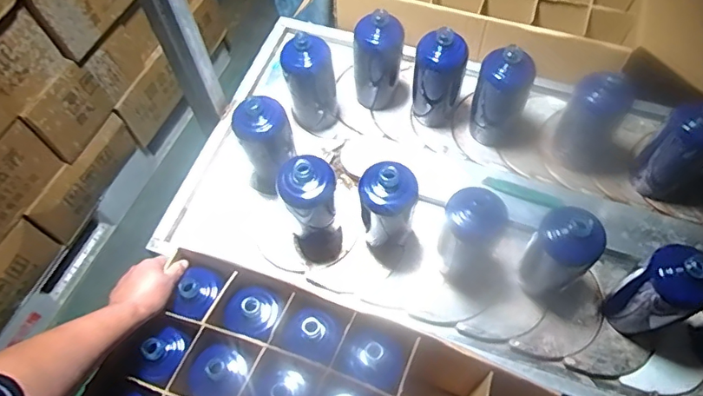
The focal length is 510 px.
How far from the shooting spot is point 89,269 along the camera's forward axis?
1.545m

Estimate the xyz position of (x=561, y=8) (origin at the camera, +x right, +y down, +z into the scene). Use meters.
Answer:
(0.380, -0.342, 0.925)

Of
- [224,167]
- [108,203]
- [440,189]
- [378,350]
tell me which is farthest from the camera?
[108,203]

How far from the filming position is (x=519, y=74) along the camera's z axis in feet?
2.538

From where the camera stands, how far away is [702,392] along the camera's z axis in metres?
0.683

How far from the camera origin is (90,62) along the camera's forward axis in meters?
1.244

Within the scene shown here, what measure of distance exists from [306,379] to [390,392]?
10.5 centimetres

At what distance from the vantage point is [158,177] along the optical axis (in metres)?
1.681

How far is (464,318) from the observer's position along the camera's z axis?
0.745 m

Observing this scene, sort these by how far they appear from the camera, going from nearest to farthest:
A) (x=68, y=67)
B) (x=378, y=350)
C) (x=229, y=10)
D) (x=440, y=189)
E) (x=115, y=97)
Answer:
(x=378, y=350)
(x=440, y=189)
(x=68, y=67)
(x=115, y=97)
(x=229, y=10)

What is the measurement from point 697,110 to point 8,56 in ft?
4.124

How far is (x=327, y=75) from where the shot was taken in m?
0.855

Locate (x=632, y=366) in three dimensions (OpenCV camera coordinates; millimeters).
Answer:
(384, 231, 701)

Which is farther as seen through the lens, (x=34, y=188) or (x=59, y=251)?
(x=59, y=251)

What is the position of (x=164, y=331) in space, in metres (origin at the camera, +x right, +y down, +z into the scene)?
(-0.252, 0.180, 0.692)

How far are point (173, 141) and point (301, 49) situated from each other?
103.3 cm

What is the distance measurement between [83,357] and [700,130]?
31.78 inches

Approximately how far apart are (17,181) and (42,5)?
407 mm

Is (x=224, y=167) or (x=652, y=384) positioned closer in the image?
(x=652, y=384)

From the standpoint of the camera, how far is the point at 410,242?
81.6 centimetres

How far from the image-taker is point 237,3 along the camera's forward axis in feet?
6.649

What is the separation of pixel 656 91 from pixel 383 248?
0.504 meters

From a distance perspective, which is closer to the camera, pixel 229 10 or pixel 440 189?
pixel 440 189
